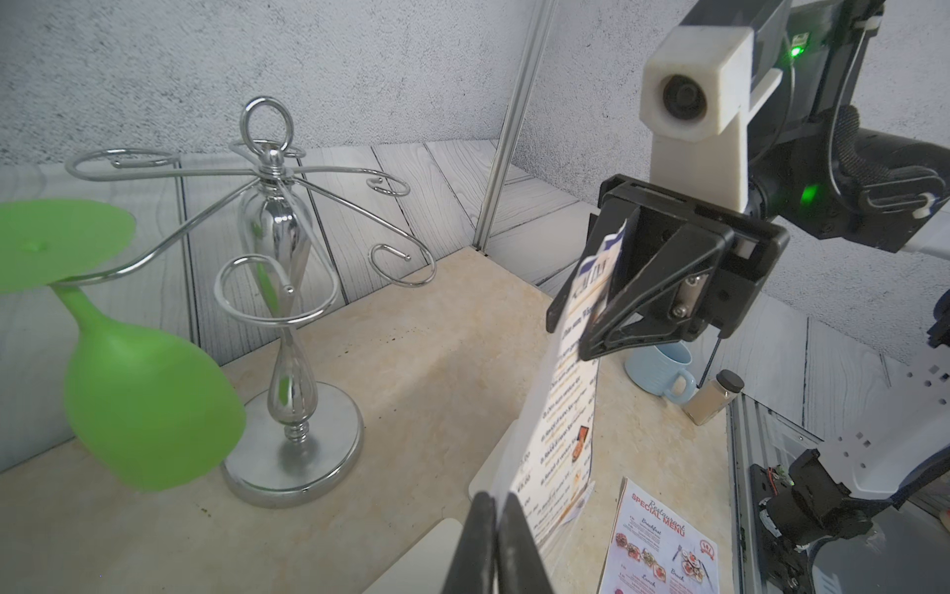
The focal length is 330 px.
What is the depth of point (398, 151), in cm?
55.0
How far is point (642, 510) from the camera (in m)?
0.47
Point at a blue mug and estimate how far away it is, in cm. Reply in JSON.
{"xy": [661, 368], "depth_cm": 62.5}
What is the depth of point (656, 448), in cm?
55.9
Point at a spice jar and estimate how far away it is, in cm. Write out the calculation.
Pixel: (714, 396)
Endpoints: (691, 419), (736, 374)
Apparent size = sqrt((736 - 691)^2 + (419 - 374)^2) = 64 px
Physical size ≈ 11.1 cm
Distance from the camera = focal length * physical size / apparent size = 330 * 11.1 / 64 = 57.2 cm
